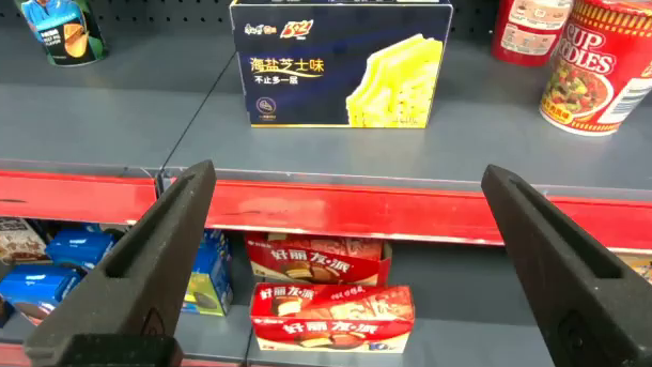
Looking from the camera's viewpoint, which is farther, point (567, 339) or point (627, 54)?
point (627, 54)

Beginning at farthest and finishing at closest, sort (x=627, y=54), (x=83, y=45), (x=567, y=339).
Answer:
(x=83, y=45) → (x=627, y=54) → (x=567, y=339)

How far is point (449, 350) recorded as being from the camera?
1.849 feet

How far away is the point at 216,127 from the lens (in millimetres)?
308

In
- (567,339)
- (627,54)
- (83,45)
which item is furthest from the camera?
(83,45)

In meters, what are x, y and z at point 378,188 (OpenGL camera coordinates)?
(0.040, -0.004, -0.265)

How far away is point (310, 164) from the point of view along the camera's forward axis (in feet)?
0.904

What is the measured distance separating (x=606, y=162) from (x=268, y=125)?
28.1 cm

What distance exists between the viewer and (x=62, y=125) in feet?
1.010

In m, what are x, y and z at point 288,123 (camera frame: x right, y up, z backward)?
(-0.033, 0.053, -0.310)

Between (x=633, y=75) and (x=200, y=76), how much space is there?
1.255 ft

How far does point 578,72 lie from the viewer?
284 millimetres

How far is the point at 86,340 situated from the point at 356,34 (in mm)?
251

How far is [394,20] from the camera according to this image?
253 mm

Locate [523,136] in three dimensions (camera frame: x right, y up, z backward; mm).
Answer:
(170, 41, -299)

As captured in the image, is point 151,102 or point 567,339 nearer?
point 567,339

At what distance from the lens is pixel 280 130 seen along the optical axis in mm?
306

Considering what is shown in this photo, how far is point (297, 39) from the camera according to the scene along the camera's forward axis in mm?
264

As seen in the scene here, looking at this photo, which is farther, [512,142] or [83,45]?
[83,45]

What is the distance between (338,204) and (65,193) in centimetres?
21.7

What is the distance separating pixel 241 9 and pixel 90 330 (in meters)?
0.241

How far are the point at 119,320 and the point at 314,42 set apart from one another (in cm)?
24.0

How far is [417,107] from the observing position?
298 mm
